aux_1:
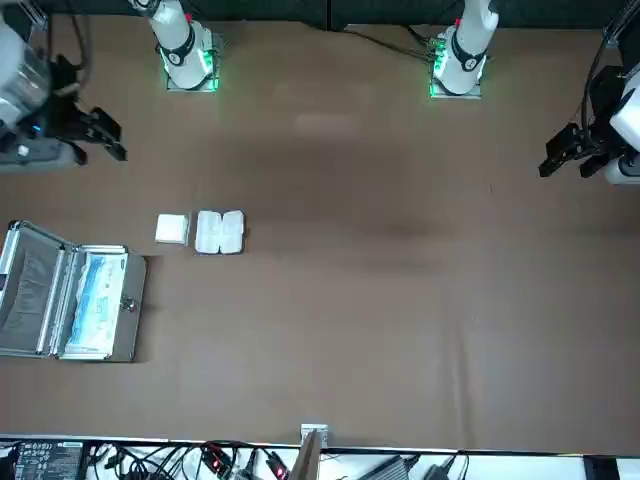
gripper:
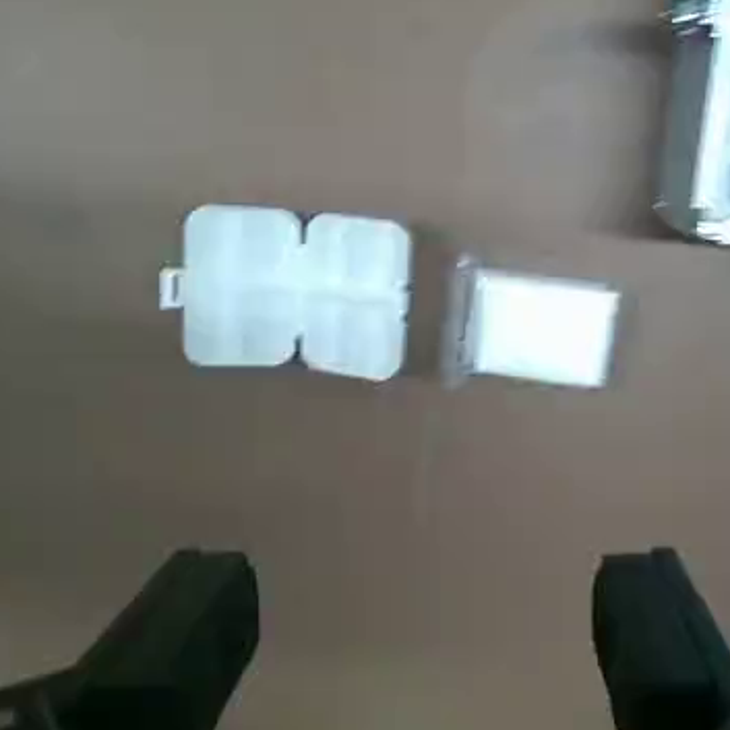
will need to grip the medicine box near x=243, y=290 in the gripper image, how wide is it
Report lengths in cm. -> 10.8
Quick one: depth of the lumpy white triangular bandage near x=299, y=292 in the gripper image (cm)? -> 56.0
